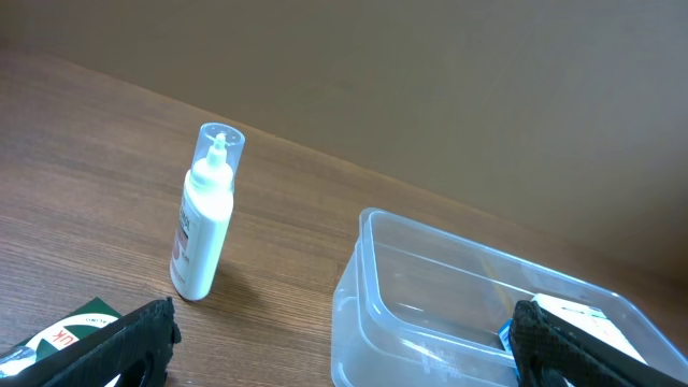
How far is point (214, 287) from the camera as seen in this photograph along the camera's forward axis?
0.300 m

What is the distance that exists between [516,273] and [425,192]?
0.326 meters

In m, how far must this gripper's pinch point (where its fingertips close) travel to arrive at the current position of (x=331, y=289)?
0.267

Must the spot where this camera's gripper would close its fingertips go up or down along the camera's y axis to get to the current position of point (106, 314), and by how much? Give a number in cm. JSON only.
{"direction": "down", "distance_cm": 4.2}

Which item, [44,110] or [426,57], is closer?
[44,110]

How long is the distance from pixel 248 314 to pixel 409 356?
0.458 feet

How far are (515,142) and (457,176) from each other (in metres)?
0.116

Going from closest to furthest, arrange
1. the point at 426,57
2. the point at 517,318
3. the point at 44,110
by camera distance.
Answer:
the point at 517,318, the point at 44,110, the point at 426,57

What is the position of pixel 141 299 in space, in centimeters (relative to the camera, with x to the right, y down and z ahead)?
(-15.5, 8.0, 26.3)

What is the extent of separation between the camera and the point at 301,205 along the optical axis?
1.501ft

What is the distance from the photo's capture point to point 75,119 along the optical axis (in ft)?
1.367

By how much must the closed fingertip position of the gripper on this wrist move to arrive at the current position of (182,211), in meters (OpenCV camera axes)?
(-0.114, -0.022, 0.149)

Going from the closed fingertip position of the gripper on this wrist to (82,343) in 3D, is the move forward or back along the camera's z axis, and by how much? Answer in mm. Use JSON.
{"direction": "back", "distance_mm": 28}

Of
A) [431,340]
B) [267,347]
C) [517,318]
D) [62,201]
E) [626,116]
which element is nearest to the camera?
[517,318]

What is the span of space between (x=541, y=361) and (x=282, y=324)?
248 millimetres

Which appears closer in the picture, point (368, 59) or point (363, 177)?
point (368, 59)

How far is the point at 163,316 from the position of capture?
0.295ft

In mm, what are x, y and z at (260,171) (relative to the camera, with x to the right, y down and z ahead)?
(-119, -32, 490)

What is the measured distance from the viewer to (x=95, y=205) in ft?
1.052

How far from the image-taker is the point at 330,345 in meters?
0.298

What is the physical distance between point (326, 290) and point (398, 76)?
1.194 ft

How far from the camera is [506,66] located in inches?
21.59

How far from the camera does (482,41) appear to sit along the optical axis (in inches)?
20.78

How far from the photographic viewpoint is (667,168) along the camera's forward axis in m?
0.654

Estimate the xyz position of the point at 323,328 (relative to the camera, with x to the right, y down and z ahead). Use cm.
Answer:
(-2.0, 12.0, 31.1)

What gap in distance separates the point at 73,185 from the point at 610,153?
80.9 cm

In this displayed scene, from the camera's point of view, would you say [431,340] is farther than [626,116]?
No
